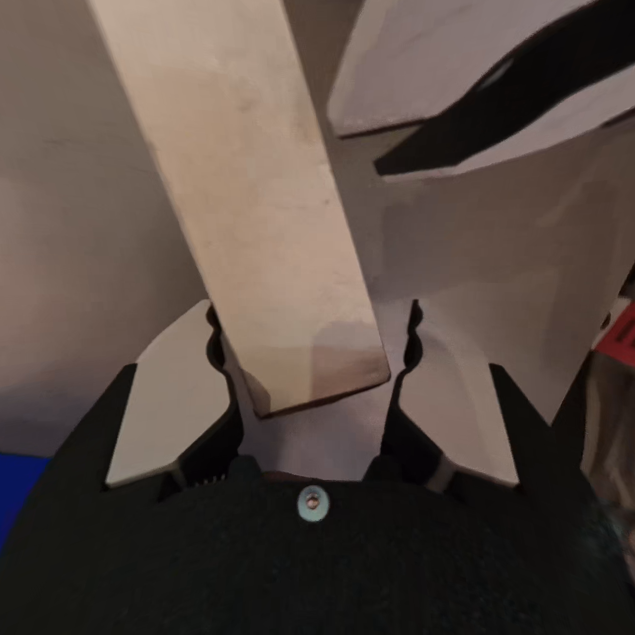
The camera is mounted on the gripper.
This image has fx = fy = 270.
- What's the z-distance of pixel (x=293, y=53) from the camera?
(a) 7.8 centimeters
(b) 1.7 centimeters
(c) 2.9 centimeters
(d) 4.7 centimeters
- a
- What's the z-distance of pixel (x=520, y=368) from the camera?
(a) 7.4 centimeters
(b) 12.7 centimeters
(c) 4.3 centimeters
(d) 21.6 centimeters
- d
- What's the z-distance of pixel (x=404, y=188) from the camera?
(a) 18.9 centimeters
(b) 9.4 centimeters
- a
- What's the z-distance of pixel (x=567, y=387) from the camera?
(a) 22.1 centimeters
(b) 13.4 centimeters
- a
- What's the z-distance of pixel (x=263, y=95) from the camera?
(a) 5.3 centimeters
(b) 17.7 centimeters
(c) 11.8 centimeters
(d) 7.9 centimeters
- d
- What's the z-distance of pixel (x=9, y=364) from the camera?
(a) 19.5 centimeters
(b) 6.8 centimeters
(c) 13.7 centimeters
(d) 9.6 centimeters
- a
